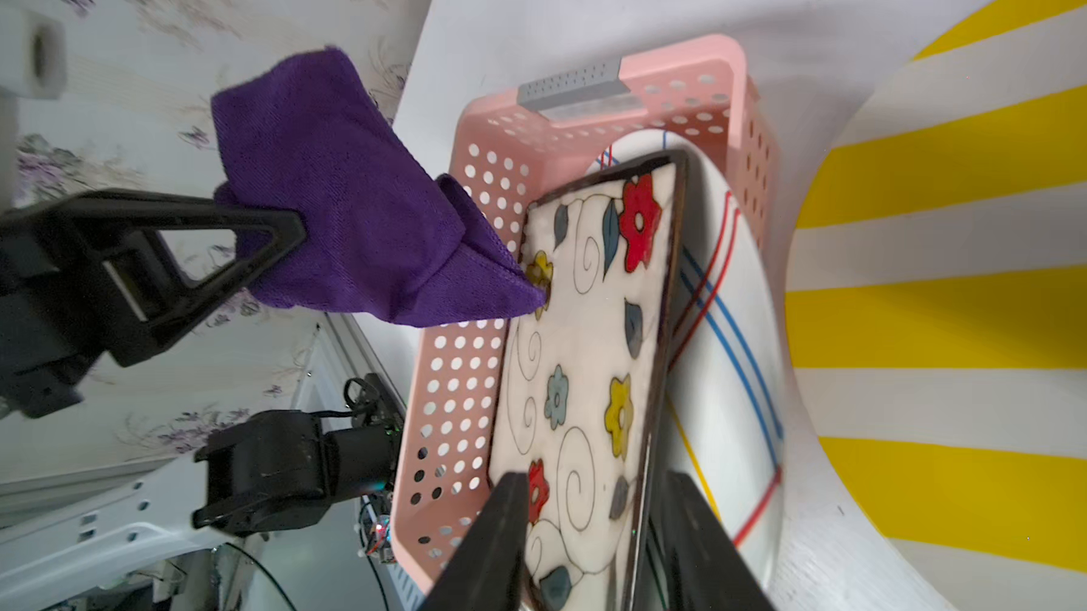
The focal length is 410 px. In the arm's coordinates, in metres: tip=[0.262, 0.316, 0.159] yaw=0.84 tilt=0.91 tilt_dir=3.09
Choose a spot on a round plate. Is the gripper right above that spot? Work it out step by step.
Round plate: pixel (719, 439)
Going straight down, the gripper lands at: (710, 443)
Gap right in the picture ≈ 0.004 m
Gap up in the picture ≈ 0.002 m
Picture right, in the arm's axes = (cos(yaw), sin(yaw)) = (cos(0.84), sin(0.84)) = (0.667, 0.745)
Picture up, in the arm's axes = (-sin(yaw), cos(yaw)) = (-0.745, 0.667)
Move = gap right * picture right + gap up * picture up = 0.004 * (0.667, 0.745) + 0.002 * (-0.745, 0.667) = (0.001, 0.004) m
Goal = tip + move = (0.262, 0.316) + (0.001, 0.004) = (0.263, 0.320) m
Distance to move = sqrt(0.001^2 + 0.004^2) = 0.004 m
Lined up (within 0.02 m)? 0.004 < 0.02, so yes
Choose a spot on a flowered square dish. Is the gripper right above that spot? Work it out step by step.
Flowered square dish: pixel (581, 389)
Going straight down, the gripper lands at: (710, 443)
Gap right in the picture ≈ -0.082 m
Gap up in the picture ≈ 0.012 m
Picture right, in the arm's axes = (cos(yaw), sin(yaw)) = (cos(0.84), sin(0.84)) = (0.667, 0.745)
Picture up, in the arm's axes = (-sin(yaw), cos(yaw)) = (-0.745, 0.667)
Move = gap right * picture right + gap up * picture up = -0.082 * (0.667, 0.745) + 0.012 * (-0.745, 0.667) = (-0.064, -0.053) m
Goal = tip + move = (0.262, 0.316) + (-0.064, -0.053) = (0.198, 0.263) m
Distance to move = sqrt((-0.064)^2 + (-0.053)^2) = 0.083 m
Lined up (within 0.02 m)? 0.083 >= 0.02, so no
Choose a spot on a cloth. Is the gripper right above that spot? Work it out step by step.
Cloth: pixel (403, 254)
Going straight down, the gripper lands at: (710, 443)
Gap right in the picture ≈ -0.168 m
Gap up in the picture ≈ 0.081 m
Picture right, in the arm's axes = (cos(yaw), sin(yaw)) = (cos(0.84), sin(0.84)) = (0.667, 0.745)
Picture up, in the arm's axes = (-sin(yaw), cos(yaw)) = (-0.745, 0.667)
Move = gap right * picture right + gap up * picture up = -0.168 * (0.667, 0.745) + 0.081 * (-0.745, 0.667) = (-0.172, -0.071) m
Goal = tip + move = (0.262, 0.316) + (-0.172, -0.071) = (0.090, 0.245) m
Distance to move = sqrt((-0.172)^2 + (-0.071)^2) = 0.186 m
Lined up (within 0.02 m)? 0.186 >= 0.02, so no
